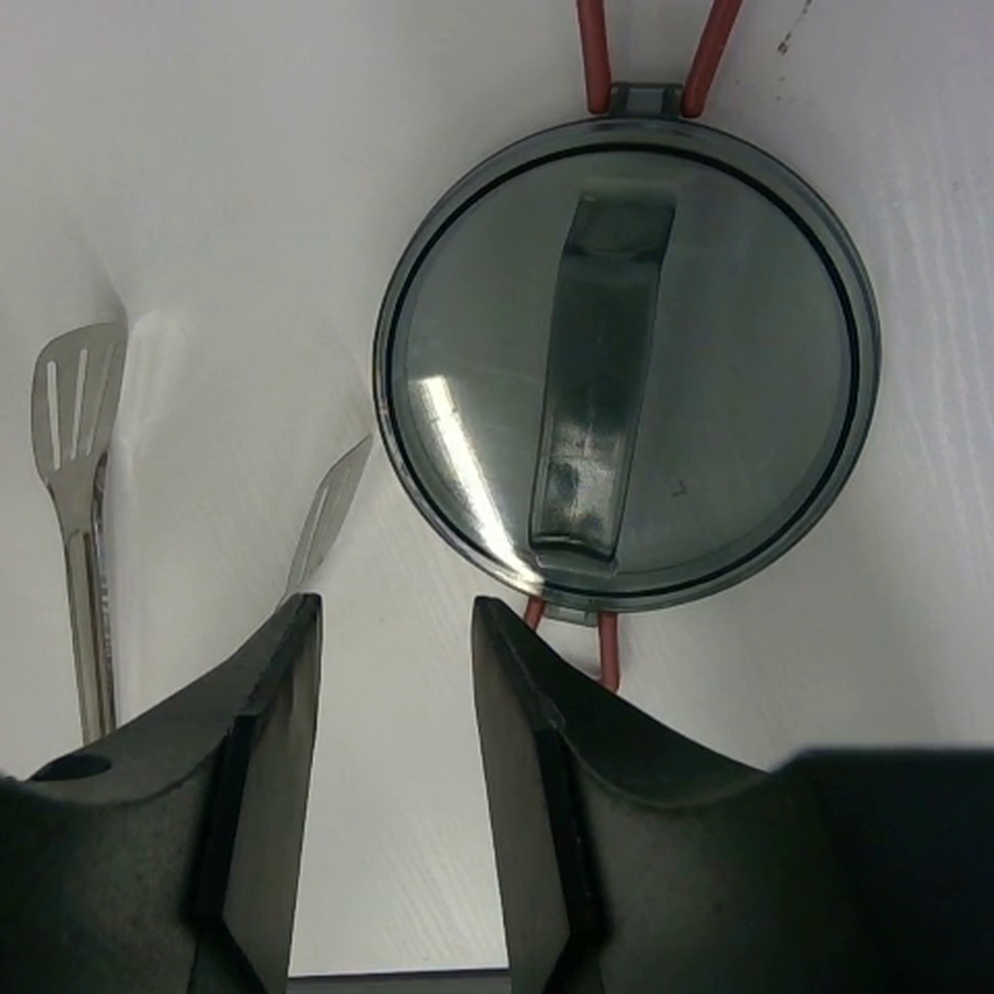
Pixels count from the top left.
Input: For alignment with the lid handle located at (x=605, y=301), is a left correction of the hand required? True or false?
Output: false
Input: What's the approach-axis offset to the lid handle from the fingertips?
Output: 3.2in
